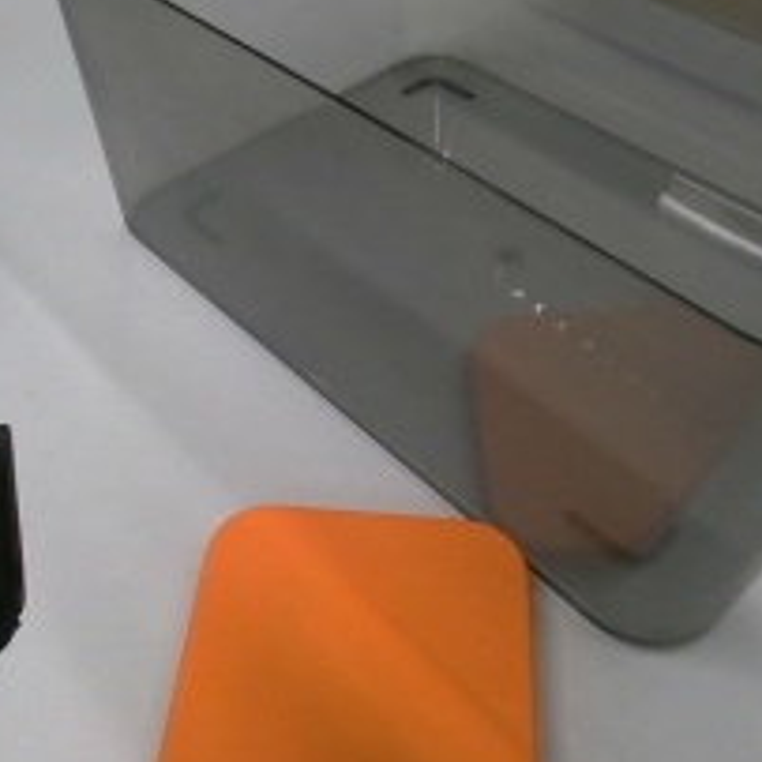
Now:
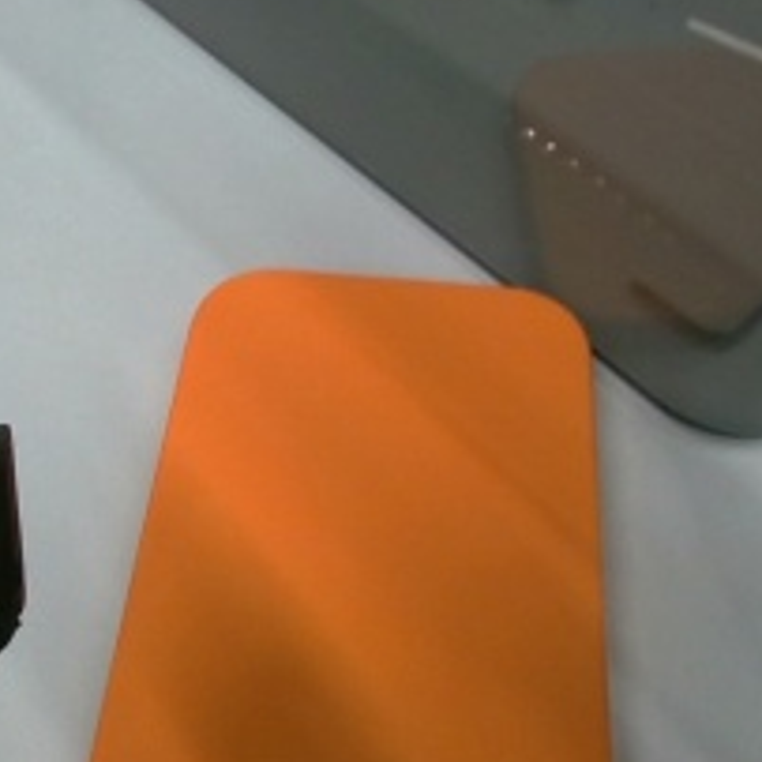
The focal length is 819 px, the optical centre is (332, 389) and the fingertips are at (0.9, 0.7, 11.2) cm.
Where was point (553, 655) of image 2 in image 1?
out of view
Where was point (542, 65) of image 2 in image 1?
[495, 323]
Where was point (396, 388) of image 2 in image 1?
[371, 609]
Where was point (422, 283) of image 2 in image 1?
[394, 516]
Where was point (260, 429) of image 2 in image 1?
[262, 643]
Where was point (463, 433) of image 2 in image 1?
[425, 648]
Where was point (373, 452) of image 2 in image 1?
[352, 663]
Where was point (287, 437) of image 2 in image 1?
[283, 650]
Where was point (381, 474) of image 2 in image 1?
[358, 683]
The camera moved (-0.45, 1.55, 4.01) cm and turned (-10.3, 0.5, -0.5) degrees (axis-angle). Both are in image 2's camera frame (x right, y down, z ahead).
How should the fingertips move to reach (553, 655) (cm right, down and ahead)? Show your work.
In image 1: out of view, so can't triangulate
Depth ≈ 12.2 cm
Right of the camera = (x - centre x) · depth / focal length = (553 - 332) · 12.2 / 819 = 3.3 cm
Down from the camera = (y - centre y) · depth / focal length = (655 - 389) · 12.2 / 819 = 4.0 cm
From the fingertips = (right, down, depth) - fingertips = (3.3, 4.0, 12.2) - (0.9, 0.7, 11.2) = (2.4, 3.3, 1.0) cm
Between the fingers? no
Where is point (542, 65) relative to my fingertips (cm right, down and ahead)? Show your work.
In image 1: (495, 323)
Lens distortion: small
With the camera's turn undone = (495, 323) rotated by (10.3, -0.5, 0.5) degrees = (494, 173)
Shift in y = 173 - 65 = 108 px
Pixels from centre = 173 - 389 = -216 px
Depth = (focal length · move down - pixels from centre · move ahead) / shift = (819 · 1.55 - (-216) · 4.01) / 108 = (1269.45 - (-866.16)) / 108 = 2135.61 / 108 = 19.8 cm
Right of the camera = (x - centre x) · depth / focal length = (542 - 332) · 19.8 / 819 = 5.1 cm
Down from the camera = (y - centre y) · depth / focal length = (65 - 389) · 19.8 / 819 = -7.8 cm
From the fingertips = (right, down, depth) - fingertips = (5.1, -7.8, 19.8) - (0.9, 0.7, 11.2) = (4.2, -8.5, 8.6) cm
Between the fingers? no
